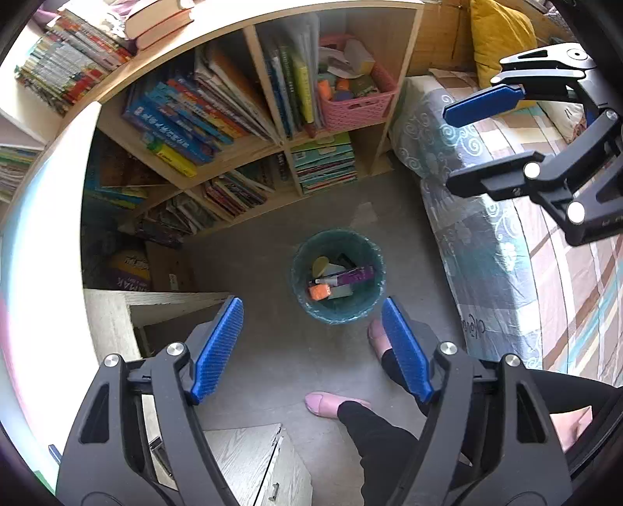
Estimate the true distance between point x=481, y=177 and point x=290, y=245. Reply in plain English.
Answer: About 82.2 cm, straight-line.
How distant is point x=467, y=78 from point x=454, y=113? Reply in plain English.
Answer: About 69.2 cm.
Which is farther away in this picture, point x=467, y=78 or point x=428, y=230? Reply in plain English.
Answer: It would be point x=428, y=230.
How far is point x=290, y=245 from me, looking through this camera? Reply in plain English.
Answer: 89.5 cm.
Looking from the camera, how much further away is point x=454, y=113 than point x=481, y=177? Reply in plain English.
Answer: About 3.0 cm further away.
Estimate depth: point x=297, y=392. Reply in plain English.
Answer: It's roughly 78.4 cm from the lens.
